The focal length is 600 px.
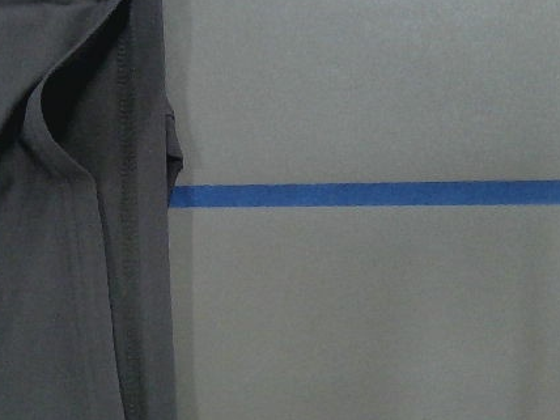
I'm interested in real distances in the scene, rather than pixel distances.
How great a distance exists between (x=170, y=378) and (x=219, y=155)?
10.1cm

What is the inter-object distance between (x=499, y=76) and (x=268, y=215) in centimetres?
11.1

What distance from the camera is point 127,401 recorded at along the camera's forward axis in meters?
0.264

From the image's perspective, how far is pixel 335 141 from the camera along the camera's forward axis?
0.262m

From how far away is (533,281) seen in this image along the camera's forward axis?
254 mm

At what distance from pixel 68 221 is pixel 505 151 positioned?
190 mm

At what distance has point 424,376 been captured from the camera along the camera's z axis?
0.842ft

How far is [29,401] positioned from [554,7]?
282 millimetres

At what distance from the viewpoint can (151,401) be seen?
0.263 meters

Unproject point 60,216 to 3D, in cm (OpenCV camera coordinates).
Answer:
(-9.9, 0.3, 26.6)

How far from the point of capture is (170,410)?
26.3cm

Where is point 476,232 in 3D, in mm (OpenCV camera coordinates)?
(81, 9, 256)

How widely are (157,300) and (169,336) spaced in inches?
0.67

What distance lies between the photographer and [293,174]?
263 mm

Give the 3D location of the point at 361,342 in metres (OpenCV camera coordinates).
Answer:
(0.034, 0.056, 0.259)

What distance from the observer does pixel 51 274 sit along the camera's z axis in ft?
0.876

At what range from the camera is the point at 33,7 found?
27.2 centimetres

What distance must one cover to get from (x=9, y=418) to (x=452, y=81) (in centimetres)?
24.5
